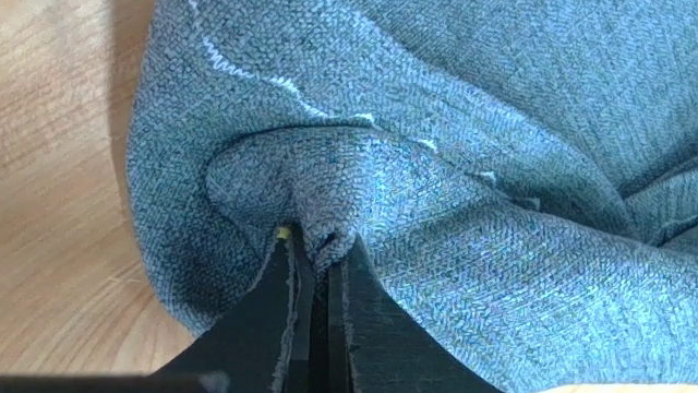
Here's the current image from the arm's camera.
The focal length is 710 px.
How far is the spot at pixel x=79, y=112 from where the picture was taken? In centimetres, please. approximately 13.1 cm
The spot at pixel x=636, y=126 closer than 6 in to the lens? nope
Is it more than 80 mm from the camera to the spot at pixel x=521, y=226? yep
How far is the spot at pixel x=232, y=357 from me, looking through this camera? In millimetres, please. approximately 82 mm
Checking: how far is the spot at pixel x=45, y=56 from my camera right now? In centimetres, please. approximately 12.6 cm
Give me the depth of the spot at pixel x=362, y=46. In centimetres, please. approximately 14.0 cm
